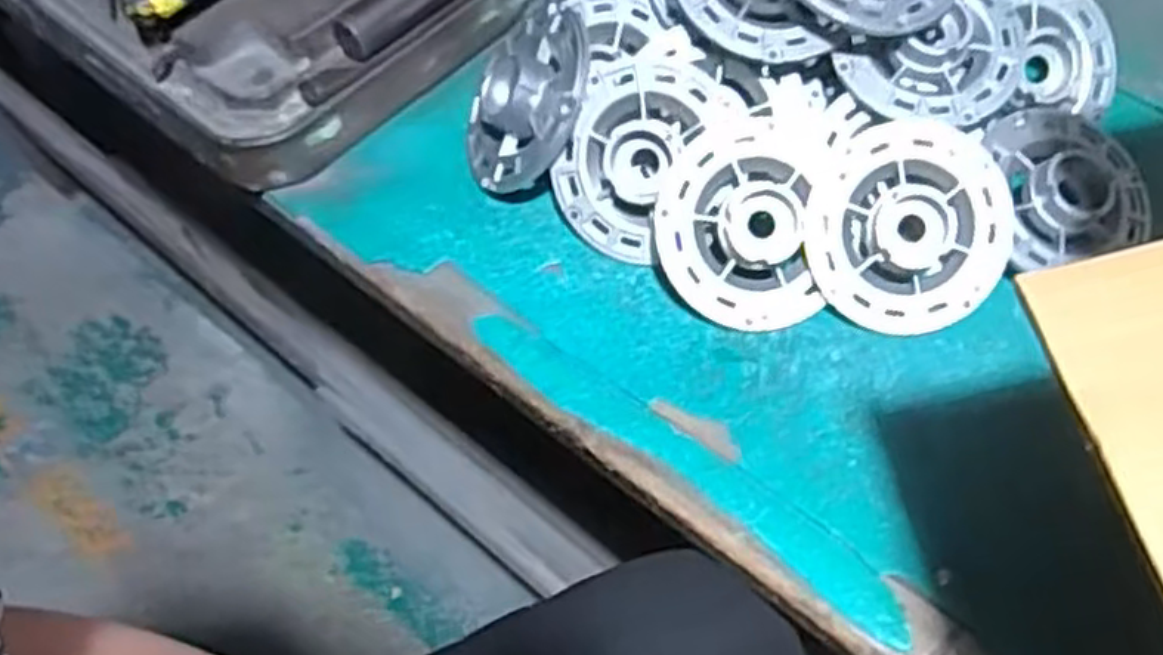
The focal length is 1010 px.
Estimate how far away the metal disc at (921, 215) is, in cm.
54.3
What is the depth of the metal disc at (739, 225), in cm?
54.7
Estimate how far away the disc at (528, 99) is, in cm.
58.6
